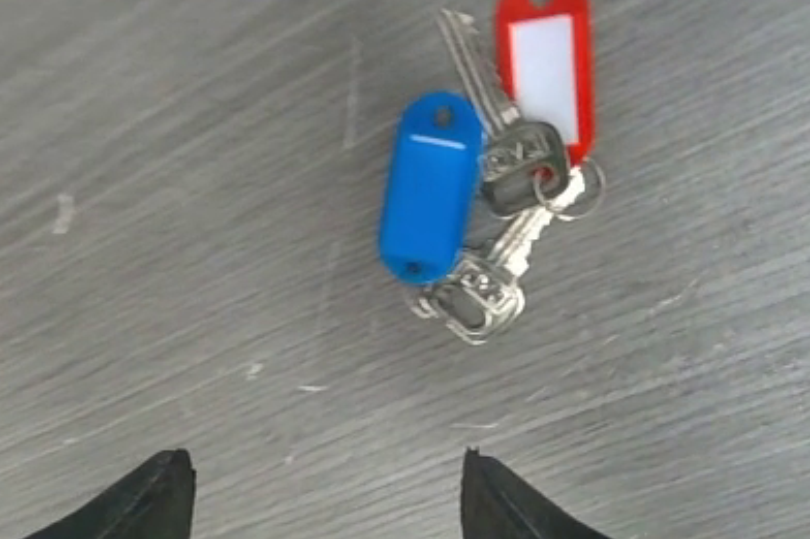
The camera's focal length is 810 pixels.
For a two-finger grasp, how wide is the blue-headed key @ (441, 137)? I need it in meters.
approx. 0.022 m
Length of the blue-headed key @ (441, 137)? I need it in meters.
approx. 0.049 m
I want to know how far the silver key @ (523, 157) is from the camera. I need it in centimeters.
approx. 20.1 cm
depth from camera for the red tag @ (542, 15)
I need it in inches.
approx. 7.5 in
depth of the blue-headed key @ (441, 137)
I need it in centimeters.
approx. 20.3 cm
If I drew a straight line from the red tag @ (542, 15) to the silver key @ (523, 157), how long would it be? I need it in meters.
approx. 0.033 m
